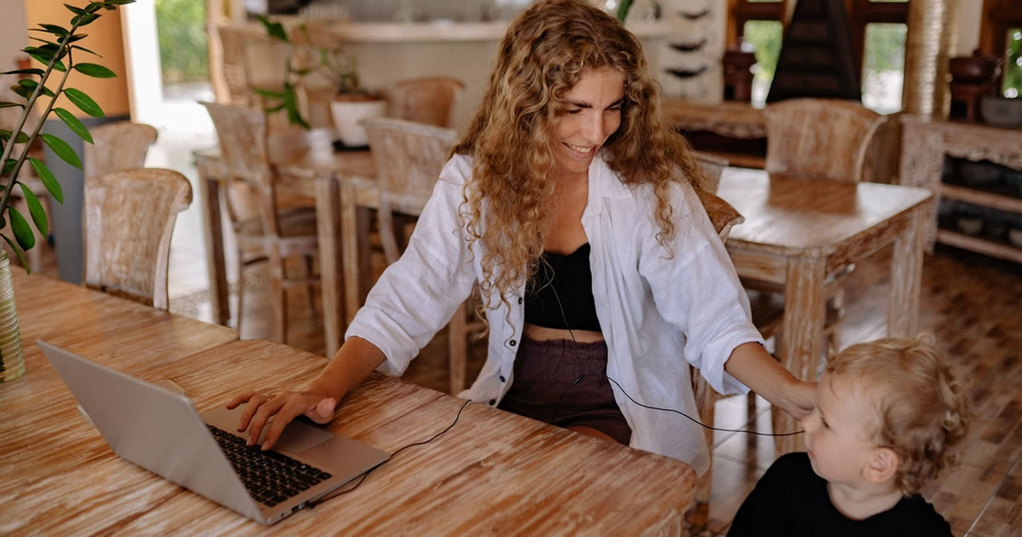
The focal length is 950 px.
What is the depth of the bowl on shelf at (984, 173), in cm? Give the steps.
Opposite edges: (960, 171), (1004, 173)
True size ≈ 21.5 cm
Size in pixels = √((1004 − 960)² + (173 − 171)²) = 44 px
Depth = focal length × true size ÷ size in pixels = 950 × 21.5 ÷ 44 = 464.2 cm
